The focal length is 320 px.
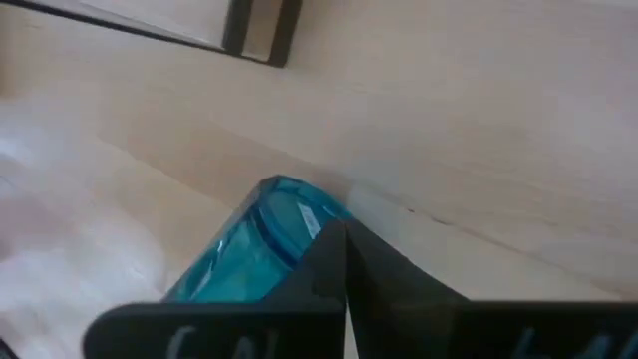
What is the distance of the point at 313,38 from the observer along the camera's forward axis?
6.52 inches

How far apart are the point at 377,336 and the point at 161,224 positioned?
0.717 feet

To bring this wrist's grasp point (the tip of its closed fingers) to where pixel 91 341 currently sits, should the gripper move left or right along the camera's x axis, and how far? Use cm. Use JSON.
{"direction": "left", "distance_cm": 3.5}

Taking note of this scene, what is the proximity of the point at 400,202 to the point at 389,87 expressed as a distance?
0.183 ft

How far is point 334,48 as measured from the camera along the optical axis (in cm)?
16.1

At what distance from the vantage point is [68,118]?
0.280 meters

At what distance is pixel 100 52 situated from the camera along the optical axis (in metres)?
0.248

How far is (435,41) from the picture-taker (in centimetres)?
14.0

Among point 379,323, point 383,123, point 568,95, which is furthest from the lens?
point 383,123

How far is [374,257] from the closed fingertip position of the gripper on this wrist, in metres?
0.035

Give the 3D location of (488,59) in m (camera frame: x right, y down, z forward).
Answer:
(0.070, -0.050, 0.132)

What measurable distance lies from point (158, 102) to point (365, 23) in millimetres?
155

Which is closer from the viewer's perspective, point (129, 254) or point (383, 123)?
point (383, 123)

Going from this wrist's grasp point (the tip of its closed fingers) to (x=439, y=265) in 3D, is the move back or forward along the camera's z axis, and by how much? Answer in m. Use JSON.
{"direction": "forward", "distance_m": 0.045}

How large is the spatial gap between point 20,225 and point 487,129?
0.460 metres

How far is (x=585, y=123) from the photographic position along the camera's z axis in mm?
121

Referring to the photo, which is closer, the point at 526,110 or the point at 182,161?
the point at 526,110

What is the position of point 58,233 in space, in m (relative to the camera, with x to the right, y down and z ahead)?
(-0.258, 0.053, 0.316)

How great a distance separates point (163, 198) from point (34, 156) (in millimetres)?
190

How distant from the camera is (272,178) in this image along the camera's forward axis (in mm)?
184

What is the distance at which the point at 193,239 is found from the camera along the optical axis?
0.228 meters

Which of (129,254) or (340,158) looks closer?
(340,158)

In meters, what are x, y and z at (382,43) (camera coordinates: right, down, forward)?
(0.029, -0.064, 0.150)

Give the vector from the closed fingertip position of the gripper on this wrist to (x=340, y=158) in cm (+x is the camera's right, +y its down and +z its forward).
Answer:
(0.1, -3.0, 6.0)

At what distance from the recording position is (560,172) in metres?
0.127

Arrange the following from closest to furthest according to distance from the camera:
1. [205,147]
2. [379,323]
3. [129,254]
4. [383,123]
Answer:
[379,323] < [383,123] < [205,147] < [129,254]

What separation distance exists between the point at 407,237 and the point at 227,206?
115 mm
